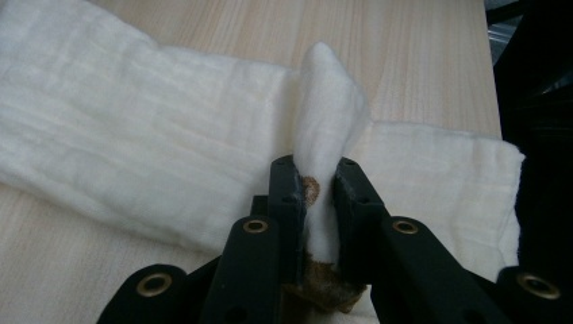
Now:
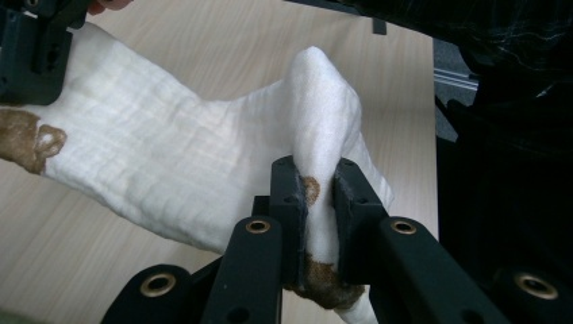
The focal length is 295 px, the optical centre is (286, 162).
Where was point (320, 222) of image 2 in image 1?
moved
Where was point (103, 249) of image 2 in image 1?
out of view
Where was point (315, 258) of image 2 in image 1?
moved
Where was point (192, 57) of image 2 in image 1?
out of view
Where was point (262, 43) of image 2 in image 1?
out of view
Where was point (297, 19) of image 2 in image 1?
out of view
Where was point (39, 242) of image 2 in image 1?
out of view
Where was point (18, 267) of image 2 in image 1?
out of view
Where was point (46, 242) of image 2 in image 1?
out of view
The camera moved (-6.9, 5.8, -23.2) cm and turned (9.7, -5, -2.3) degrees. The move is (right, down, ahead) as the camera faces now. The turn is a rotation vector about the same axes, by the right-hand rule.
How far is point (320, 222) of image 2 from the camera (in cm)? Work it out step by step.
Same point in image 1: it moved, so can't triangulate
Depth ≈ 9.3 cm
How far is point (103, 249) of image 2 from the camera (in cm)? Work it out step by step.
Same point in image 1: out of view, so can't triangulate
Depth ≈ 26.6 cm
